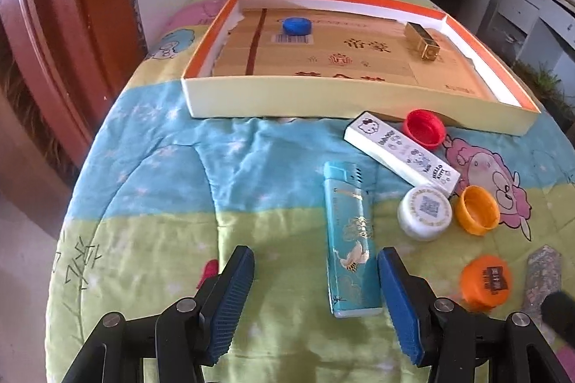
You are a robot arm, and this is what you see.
If a tool sweeps the blue bottle cap at (294, 26) rightward in the camera image, does the blue bottle cap at (294, 26) get closer to the white cap at (423, 208)?
(a) yes (b) no
(a) yes
A person stands in front of the camera, facing it. Which of their hands, right or left, is farther from the white cap at (423, 208)?
(a) left (b) right
(b) right
If the photo were a map with north at the top, would the white cap at (423, 208) be south of the blue bottle cap at (294, 26)?
(a) no (b) yes
(b) yes
